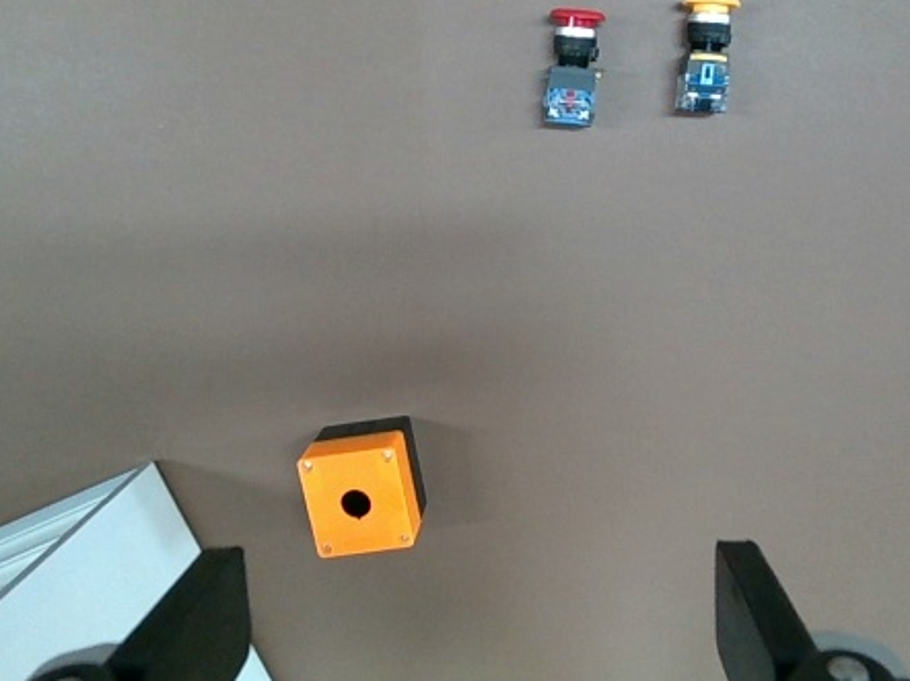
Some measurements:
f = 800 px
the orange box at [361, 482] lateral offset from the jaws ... left 11 centimetres
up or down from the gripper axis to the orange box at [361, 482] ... down
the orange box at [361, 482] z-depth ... 57 centimetres
